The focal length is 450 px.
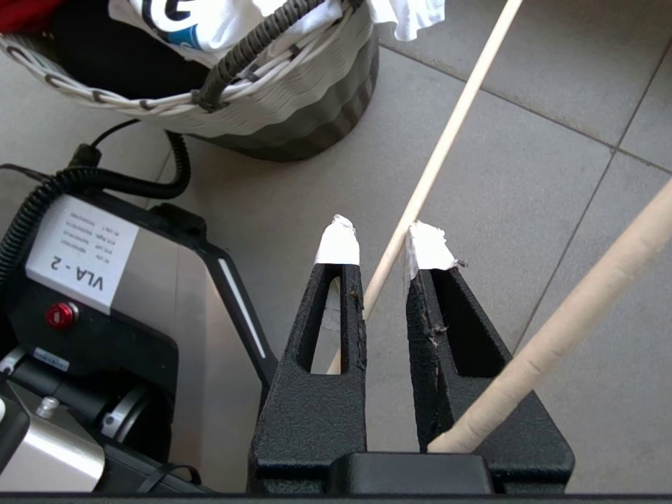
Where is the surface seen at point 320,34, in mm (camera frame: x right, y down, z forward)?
(-11, -155, 326)

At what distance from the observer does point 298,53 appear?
33.1 cm

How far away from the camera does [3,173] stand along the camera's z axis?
47.5 centimetres

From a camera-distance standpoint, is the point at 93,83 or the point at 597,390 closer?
the point at 93,83

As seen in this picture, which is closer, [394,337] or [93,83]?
[93,83]

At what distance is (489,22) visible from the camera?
64.8cm

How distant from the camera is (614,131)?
0.630 meters

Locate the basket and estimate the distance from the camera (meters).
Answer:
[285,104], 0.400 meters

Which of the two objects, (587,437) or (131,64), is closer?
(131,64)

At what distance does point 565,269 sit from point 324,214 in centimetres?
35.9

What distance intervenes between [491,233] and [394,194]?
0.498 feet

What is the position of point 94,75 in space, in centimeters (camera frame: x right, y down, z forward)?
(-19.8, -14.5, 37.7)

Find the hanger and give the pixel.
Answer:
(621, 258)

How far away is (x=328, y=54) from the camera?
1.166 feet

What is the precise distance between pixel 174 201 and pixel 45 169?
0.752 feet

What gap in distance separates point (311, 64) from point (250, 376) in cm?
30.1

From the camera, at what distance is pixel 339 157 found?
68.1 centimetres

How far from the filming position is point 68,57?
384 mm

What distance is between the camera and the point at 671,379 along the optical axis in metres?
0.631
